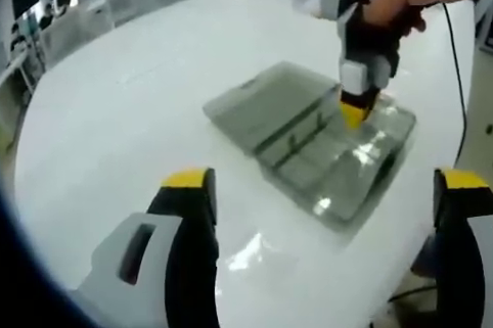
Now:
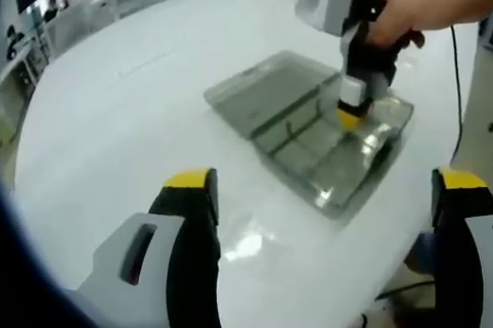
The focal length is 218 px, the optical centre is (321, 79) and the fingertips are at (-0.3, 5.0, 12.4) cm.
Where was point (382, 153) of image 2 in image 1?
[385, 166]
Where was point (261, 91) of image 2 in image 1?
[261, 104]
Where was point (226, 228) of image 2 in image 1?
[234, 243]
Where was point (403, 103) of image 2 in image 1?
[405, 112]
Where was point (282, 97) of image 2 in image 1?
[283, 110]
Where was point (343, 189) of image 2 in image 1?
[348, 203]
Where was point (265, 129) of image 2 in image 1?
[267, 144]
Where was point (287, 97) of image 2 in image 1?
[288, 111]
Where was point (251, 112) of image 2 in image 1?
[251, 127]
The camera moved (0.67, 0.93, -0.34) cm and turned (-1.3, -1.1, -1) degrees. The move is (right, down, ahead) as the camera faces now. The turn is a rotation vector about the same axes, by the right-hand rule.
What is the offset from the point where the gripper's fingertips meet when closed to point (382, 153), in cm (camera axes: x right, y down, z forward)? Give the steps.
In image 1: (385, 166)
Lens distortion: small
Corrected for the turn = (385, 166) rotated by (1.3, 1.1, 1) degrees = (388, 162)
Parallax in y = 162 − 153 = 9 px, too small to triangulate
Depth ≈ 20.6 cm
Right of the camera ≈ 6.1 cm
Down from the camera ≈ 7.6 cm
Offset = (right, down, depth) − fingertips = (6.1, 7.6, 20.6) − (-0.3, 5.0, 12.4) = (6.4, 2.6, 8.2) cm
Between the fingers? no
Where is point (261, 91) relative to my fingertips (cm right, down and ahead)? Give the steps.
In image 1: (261, 104)
Lens distortion: small
Corrected for the turn = (261, 104) rotated by (1.3, 1.1, 1) degrees = (265, 98)
Parallax in y = 98 − 91 = 7 px, too small to triangulate
Depth ≈ 30.3 cm
Right of the camera ≈ -8.6 cm
Down from the camera ≈ 1.7 cm
Offset = (right, down, depth) − fingertips = (-8.6, 1.7, 30.3) − (-0.3, 5.0, 12.4) = (-8.3, -3.3, 17.9) cm
Between the fingers? no
